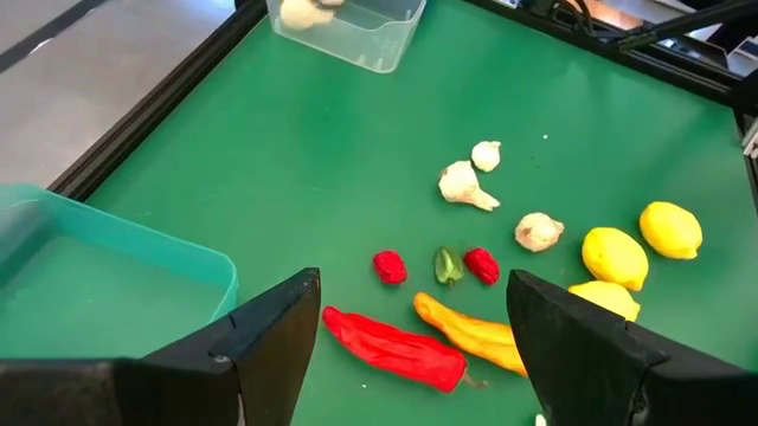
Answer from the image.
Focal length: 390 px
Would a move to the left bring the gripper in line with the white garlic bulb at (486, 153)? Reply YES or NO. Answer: NO
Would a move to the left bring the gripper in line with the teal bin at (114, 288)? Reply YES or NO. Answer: YES
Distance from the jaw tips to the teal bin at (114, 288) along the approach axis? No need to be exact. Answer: 17 cm
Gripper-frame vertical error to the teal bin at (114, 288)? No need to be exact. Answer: down by 11 cm
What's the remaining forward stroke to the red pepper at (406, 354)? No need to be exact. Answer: 15 cm
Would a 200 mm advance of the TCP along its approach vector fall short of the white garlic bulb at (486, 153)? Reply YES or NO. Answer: YES
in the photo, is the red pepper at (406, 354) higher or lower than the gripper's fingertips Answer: lower
